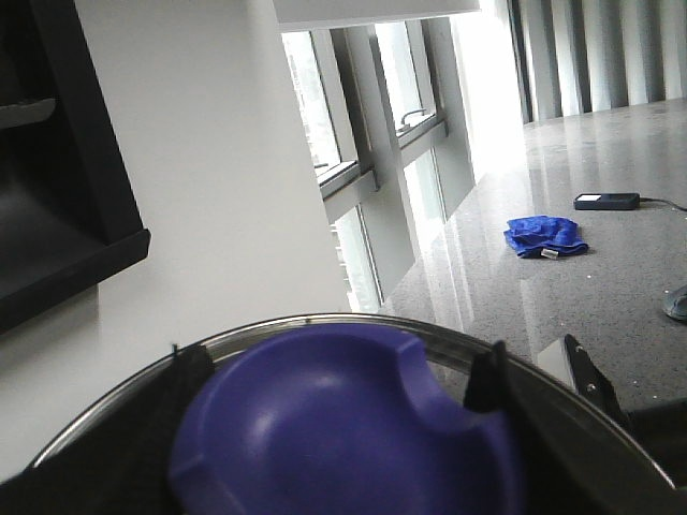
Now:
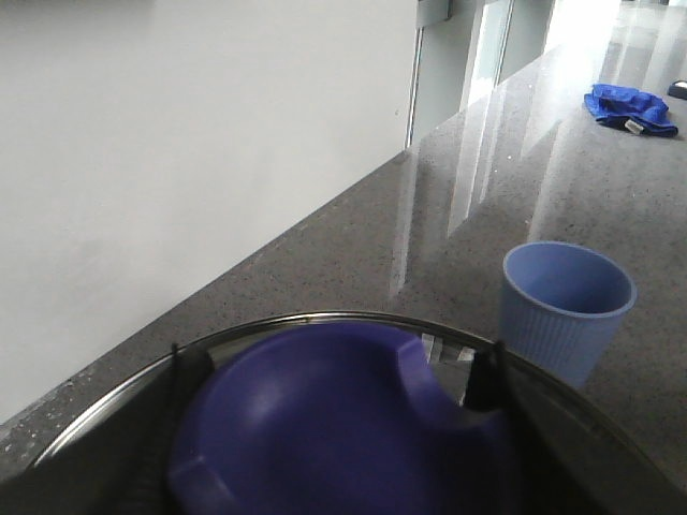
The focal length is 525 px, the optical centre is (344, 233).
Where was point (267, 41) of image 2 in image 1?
[201, 316]
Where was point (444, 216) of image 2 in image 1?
hidden
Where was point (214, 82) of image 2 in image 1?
hidden
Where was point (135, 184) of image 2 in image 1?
hidden
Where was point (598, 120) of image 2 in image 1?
[519, 255]
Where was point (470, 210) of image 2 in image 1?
hidden
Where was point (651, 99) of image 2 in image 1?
[557, 223]
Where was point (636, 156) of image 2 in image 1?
[558, 281]
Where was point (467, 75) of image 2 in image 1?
[411, 229]
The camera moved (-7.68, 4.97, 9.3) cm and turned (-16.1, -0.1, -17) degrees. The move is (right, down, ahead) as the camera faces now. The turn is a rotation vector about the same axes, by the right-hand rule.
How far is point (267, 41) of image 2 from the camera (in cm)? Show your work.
Same point in image 1: (201, 316)
Lens distortion: small
Without the rotation = (201, 316) rotated by (16.1, 0.1, 17) degrees = (205, 124)
Disparity in y = 124 − 41 = 83 px
Pixels from centre = 124 − 233 = -109 px
Depth = (focal length × move down − pixels from centre × move ahead) ÷ disparity = (525 × 4.97 − (-109) × 9.3) ÷ 83 = (2609.25 − (-1013.7)) ÷ 83 = 3622.95 ÷ 83 = 43.6 cm
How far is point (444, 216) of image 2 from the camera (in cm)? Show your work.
Same point in image 1: hidden, so can't triangulate
Depth by eye ≈ 61.3 cm
